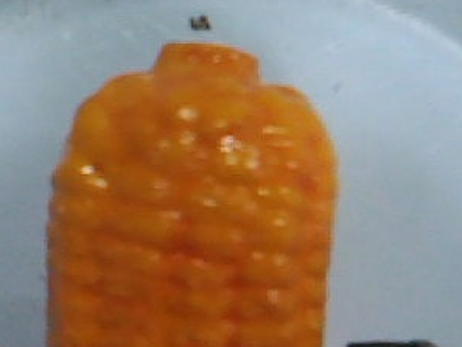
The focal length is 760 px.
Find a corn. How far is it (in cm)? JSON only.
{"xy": [192, 206], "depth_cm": 10.6}
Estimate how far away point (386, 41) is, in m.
0.153
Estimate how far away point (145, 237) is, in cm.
10.6
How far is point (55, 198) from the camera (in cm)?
11.3
